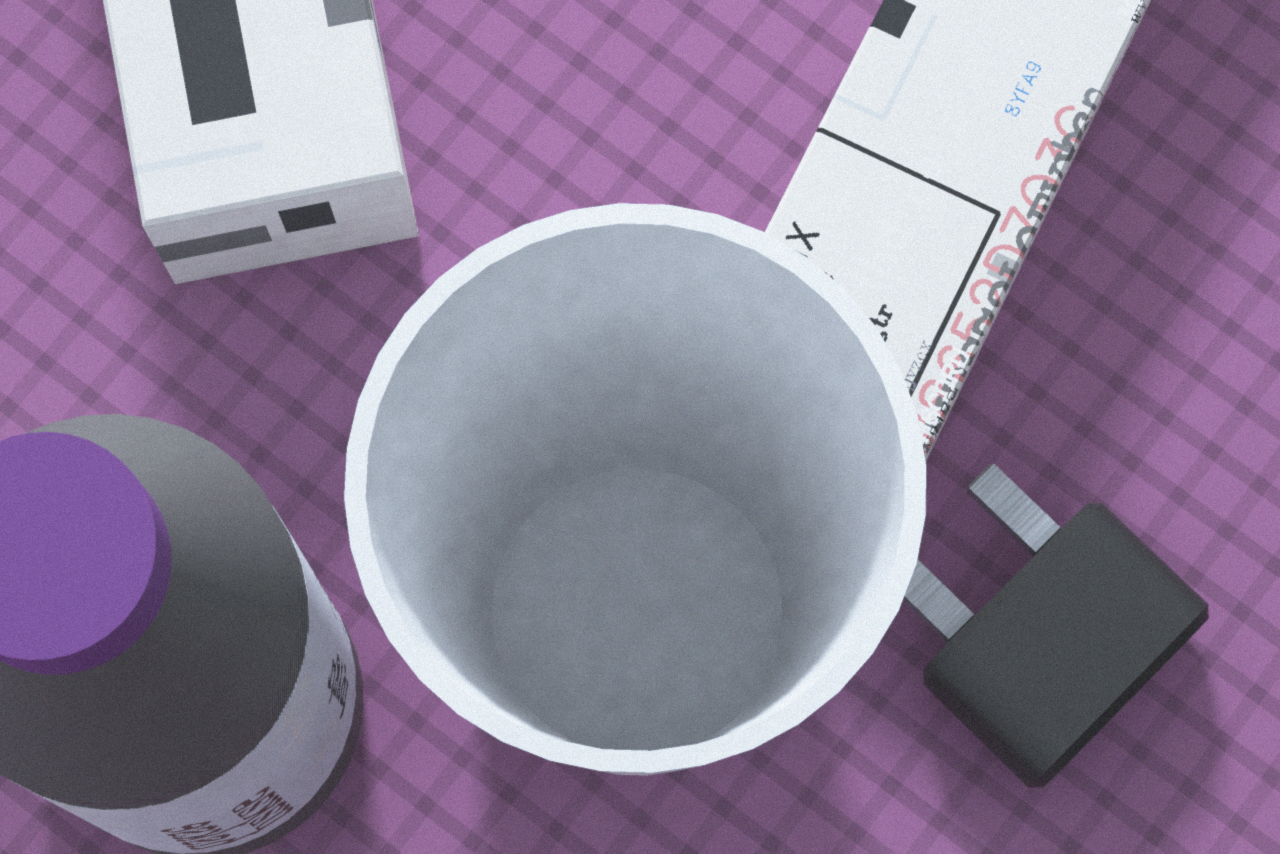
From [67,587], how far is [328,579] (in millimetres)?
151

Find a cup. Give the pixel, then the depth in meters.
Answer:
[635, 488], 0.527 meters

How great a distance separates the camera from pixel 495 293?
1.419 ft

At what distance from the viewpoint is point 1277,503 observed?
1.739 feet

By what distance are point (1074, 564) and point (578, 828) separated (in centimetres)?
9.8

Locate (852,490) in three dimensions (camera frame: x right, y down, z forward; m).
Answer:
(0.033, 0.010, 0.452)

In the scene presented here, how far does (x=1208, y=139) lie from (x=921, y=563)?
3.95 inches

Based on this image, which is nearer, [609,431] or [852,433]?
[852,433]

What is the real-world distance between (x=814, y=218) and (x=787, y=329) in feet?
0.227

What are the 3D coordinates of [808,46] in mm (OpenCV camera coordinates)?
(32, -71, 550)

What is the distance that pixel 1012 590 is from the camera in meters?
0.507

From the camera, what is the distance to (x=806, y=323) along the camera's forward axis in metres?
0.433

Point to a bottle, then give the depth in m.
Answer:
(164, 641), 0.398 m

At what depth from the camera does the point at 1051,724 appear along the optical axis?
502mm

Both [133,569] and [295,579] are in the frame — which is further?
[295,579]

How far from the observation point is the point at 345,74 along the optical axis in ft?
1.671

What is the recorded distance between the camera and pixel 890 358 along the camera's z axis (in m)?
0.419

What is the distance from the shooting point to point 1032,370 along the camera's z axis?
0.536m

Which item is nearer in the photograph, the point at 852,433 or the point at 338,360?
the point at 852,433
